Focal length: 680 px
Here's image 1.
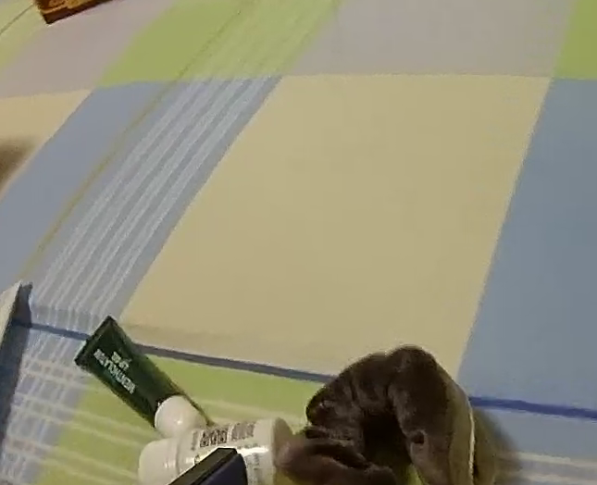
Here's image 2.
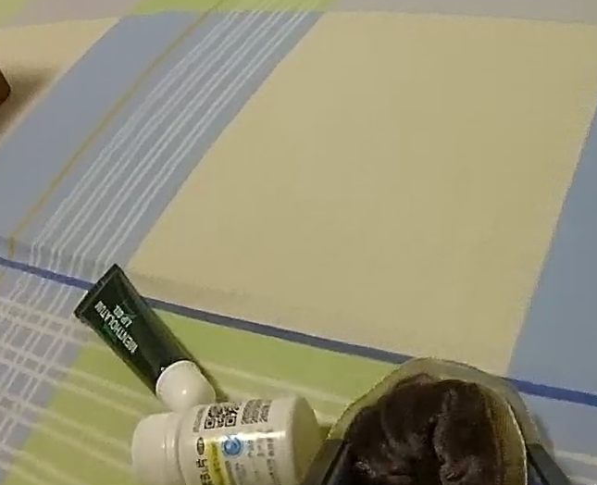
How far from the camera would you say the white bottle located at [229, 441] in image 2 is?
Looks like 0.16 meters.

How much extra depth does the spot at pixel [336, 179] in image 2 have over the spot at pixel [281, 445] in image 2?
0.08 meters.

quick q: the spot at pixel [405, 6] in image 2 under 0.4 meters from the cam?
yes

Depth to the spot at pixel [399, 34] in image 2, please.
0.29 meters.

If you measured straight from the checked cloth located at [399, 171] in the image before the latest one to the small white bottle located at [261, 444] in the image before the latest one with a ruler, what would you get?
Approximately 0.13 meters.

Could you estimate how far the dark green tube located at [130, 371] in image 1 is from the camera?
I'd say 0.24 meters.

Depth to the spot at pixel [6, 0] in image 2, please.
Around 0.48 meters.

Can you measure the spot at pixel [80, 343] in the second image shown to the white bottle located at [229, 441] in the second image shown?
~0.09 meters

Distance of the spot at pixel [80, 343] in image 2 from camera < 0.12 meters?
no

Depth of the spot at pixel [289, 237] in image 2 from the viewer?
About 0.23 meters.

